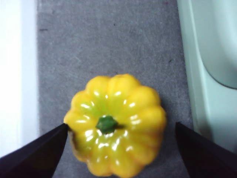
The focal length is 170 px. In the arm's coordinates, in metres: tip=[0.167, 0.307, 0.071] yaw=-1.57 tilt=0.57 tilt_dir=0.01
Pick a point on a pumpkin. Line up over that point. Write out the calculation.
Pumpkin: at (116, 124)
Spot straight below the gripper: (122, 128)
Gap right in the image ≈ -0.004 m
Gap up in the image ≈ 0.003 m
Image right, in the arm's axes = (cos(yaw), sin(yaw)) = (cos(-1.57), sin(-1.57)) = (0.001, -1.000)
Image up, in the arm's axes = (-sin(yaw), cos(yaw)) = (1.000, 0.001)
Move = gap right · image right + gap up · image up = -0.004 · (0.001, -1.000) + 0.003 · (1.000, 0.001) = (0.003, 0.004) m
Goal = tip + move = (0.167, 0.307) + (0.003, 0.004) = (0.170, 0.311) m
Length of the move = √(0.003² + 0.004²) = 0.005 m
Lined up to begin with (within 0.02 m)? 0.005 < 0.02, so yes
